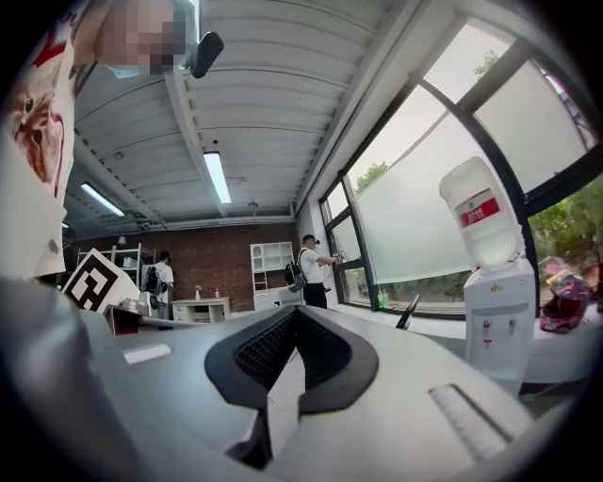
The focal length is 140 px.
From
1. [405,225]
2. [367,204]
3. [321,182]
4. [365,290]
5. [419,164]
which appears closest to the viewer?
[419,164]

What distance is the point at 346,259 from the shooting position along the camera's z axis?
8.067 feet

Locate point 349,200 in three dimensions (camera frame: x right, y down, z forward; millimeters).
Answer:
(752, -549, 2008)

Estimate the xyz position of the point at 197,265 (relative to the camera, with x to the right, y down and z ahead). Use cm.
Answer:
(-241.7, 67.3, 296.5)

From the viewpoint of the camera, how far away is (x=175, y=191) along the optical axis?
7.244ft

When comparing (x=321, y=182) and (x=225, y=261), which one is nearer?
(x=321, y=182)

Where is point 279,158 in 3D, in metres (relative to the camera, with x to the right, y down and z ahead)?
(-0.301, -1.247, 2.085)

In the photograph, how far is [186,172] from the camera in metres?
1.891

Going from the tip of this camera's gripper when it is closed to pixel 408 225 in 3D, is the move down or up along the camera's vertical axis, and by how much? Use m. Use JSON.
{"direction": "up", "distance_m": 0.169}

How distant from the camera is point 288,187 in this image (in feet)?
9.457

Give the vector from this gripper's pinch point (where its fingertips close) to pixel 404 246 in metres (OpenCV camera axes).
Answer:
(1.116, 0.043, 1.176)

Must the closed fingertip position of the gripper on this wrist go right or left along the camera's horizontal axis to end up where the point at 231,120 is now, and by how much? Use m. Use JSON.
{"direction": "left", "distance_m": 0.792}

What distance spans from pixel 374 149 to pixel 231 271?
357.7 cm

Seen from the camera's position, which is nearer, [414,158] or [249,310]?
[414,158]

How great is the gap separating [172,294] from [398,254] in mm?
4424

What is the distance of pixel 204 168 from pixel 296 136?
4.491 ft

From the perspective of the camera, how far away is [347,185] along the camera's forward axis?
6.742 ft

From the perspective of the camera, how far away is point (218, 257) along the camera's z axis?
10.319 ft

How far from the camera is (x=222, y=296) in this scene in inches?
114.86

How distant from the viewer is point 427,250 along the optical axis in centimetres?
104.0

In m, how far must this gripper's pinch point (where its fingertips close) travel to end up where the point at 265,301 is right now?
2.789

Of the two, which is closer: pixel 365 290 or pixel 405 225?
pixel 405 225

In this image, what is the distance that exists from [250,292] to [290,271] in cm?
172.3

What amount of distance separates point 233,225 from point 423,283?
12.375 ft

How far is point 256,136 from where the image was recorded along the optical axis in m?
1.629

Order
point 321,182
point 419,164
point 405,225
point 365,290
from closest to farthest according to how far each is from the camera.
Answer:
point 419,164 → point 405,225 → point 365,290 → point 321,182

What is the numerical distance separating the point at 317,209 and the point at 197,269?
10.235 ft
